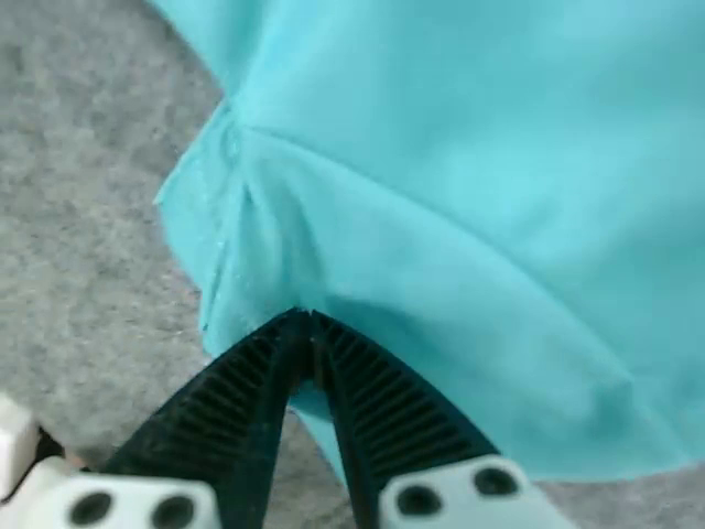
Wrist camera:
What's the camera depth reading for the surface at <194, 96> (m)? Looks like 0.110 meters.
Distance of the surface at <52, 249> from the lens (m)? 0.125 meters from the camera.
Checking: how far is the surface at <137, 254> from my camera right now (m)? Close to 0.126 meters.
